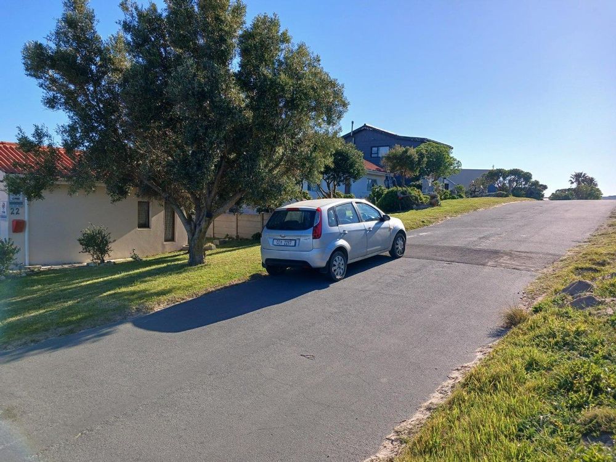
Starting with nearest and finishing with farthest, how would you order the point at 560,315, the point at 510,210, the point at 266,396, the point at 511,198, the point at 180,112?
the point at 266,396 → the point at 560,315 → the point at 180,112 → the point at 510,210 → the point at 511,198

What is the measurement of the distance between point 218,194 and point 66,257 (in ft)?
24.7

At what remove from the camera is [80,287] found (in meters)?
9.73

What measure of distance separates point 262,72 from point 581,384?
321 inches

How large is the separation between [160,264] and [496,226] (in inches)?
460

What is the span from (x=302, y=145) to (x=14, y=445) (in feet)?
28.2

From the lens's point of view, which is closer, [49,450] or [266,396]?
[49,450]

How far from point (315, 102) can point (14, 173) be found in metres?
9.73

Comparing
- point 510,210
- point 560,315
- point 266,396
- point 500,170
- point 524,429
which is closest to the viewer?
point 524,429

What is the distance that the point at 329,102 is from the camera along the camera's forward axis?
10.7m

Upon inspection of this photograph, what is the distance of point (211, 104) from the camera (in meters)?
9.23

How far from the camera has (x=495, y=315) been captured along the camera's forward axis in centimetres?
656

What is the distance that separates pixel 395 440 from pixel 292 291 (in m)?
4.94

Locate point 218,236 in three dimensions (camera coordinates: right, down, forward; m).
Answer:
(-4.39, 0.29, 22.09)

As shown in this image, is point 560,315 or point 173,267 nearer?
point 560,315

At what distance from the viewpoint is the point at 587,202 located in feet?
90.9

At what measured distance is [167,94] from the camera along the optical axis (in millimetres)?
9469

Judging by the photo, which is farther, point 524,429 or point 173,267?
point 173,267

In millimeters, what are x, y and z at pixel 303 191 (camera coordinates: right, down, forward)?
(-143, -1213, 13977)

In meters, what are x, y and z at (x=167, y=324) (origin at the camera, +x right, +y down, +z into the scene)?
(-2.11, 1.42, 6.79)

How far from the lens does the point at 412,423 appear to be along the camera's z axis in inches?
152

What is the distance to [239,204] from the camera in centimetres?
1355

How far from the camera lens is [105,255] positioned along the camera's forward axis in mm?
16547
